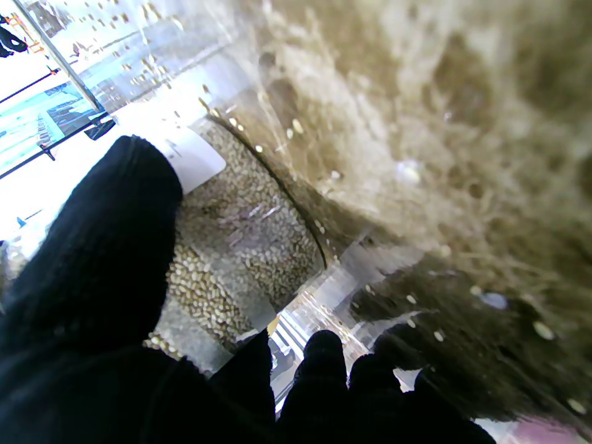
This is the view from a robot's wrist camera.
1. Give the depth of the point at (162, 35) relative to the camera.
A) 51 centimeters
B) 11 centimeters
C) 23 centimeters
B
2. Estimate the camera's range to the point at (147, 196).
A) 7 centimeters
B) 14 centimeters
A
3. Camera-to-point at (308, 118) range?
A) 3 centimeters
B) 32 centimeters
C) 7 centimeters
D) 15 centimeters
C
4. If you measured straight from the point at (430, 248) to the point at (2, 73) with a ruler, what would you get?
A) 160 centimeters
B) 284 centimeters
B
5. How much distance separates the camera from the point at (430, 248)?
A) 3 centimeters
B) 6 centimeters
B
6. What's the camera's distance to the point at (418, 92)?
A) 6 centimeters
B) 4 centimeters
B
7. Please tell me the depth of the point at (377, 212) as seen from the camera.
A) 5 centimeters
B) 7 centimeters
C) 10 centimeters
B
